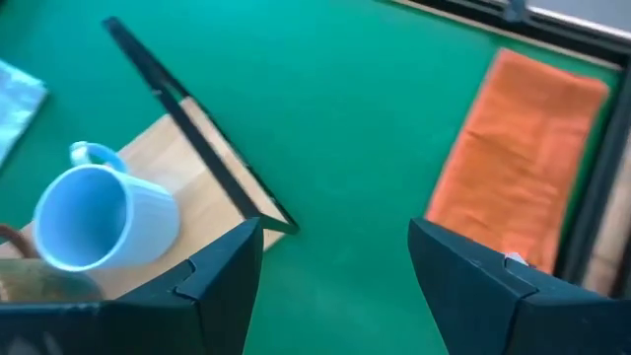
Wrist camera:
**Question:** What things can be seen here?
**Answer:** Light blue mug, orange cloth, wooden board, black bars, dark gripper fingers

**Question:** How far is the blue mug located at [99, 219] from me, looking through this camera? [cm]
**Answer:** 31.6 cm.

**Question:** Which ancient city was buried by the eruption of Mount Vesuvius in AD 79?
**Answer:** Pompeii

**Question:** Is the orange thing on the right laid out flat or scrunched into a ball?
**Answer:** Laid out flat

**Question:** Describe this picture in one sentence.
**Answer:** A robot gripper is held over a green surface with a light blue mug on the left and an orange cloth on the right.

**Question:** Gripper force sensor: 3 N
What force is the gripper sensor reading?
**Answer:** 3 N

